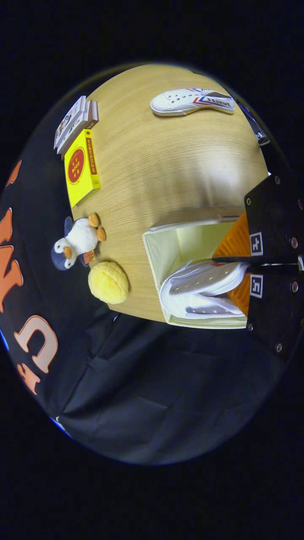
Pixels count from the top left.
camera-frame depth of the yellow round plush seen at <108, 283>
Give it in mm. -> Somewhere near 414 mm.
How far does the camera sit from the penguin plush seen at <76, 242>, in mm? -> About 356 mm.
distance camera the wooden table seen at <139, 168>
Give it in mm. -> Looks like 286 mm.
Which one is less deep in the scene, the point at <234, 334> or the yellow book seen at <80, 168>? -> The yellow book seen at <80, 168> is closest.
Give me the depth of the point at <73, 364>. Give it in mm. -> Roughly 539 mm.
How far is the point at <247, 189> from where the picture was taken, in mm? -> Estimated at 204 mm.
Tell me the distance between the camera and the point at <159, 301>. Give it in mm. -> Somewhere near 510 mm.
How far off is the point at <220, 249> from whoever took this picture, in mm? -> That's 116 mm.
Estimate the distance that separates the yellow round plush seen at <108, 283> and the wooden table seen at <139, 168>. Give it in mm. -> ~351 mm
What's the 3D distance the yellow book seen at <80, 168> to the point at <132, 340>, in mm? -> Just about 1060 mm.
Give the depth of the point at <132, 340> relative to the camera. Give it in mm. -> 903 mm or so.
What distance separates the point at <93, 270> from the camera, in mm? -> Maybe 430 mm.
